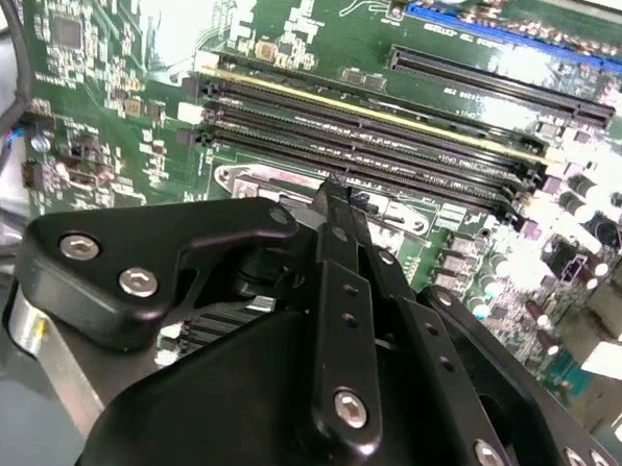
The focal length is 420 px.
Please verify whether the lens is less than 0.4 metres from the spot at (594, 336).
yes
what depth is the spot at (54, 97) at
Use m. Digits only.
0.182
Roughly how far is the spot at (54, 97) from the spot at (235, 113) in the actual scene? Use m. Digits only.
0.083
